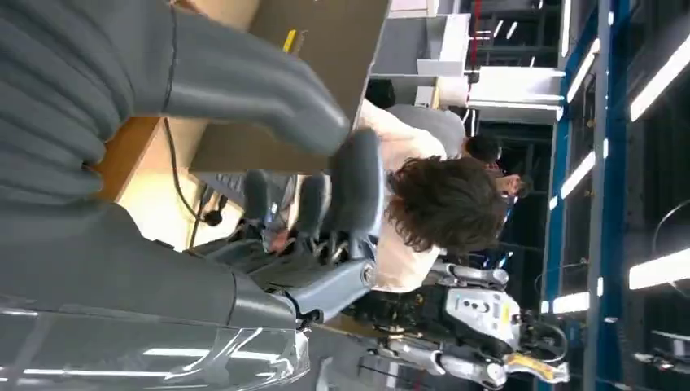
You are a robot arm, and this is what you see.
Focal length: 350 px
Can you tell me which is farther away, the spot at (400, 355) or the spot at (608, 198)?
A: the spot at (608, 198) B: the spot at (400, 355)
A
Now determine: the spot at (154, 226) or the spot at (491, 211), which is farther from the camera?
A: the spot at (154, 226) B: the spot at (491, 211)
B
Estimate, in the real 3D scene, the distance from the spot at (618, 75) to the spot at (504, 311).
A: 10.5 feet B: 5.3 feet
A
Ranking the spot at (606, 366) and the spot at (504, 311) by distance from the camera, which comes out farther?
A: the spot at (504, 311) B: the spot at (606, 366)
B
The spot at (154, 226) to the spot at (606, 366), how far?
A: 27.7 feet B: 13.4 feet
B
Estimate the real-world distance between the spot at (608, 198) and the spot at (491, 211).
A: 57.0 feet B: 11.9 feet C: 26.1 feet
B
Report the depth value at the spot at (618, 75).
A: 4.0 feet B: 11.7 feet C: 6.9 feet
B
